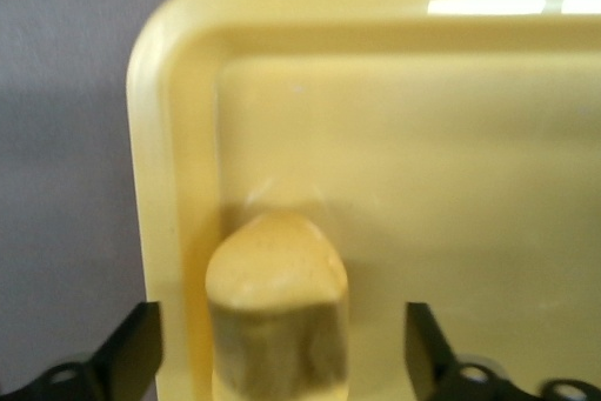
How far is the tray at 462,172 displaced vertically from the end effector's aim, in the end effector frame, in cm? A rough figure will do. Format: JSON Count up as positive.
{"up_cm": 6}
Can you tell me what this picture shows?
A smooth, rounded yellowish-tan object that looks like a potato sits in a yellow tray on a grey surface, with two dark gripper fingers at the bottom edge of the view.
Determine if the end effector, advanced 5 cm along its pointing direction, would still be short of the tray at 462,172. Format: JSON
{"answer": false}
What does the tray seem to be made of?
It looks like smooth, slightly shiny plastic.
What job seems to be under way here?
The gripper seems to be picking up the rounded object from the tray or setting it down there.
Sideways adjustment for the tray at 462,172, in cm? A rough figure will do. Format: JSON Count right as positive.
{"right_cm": 7}
